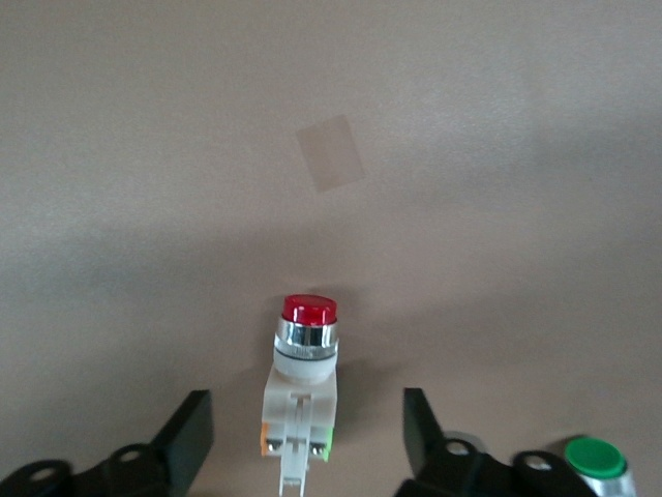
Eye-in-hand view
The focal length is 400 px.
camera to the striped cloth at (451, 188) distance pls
no striped cloth visible
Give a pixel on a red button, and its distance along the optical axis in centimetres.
(305, 372), 17 cm
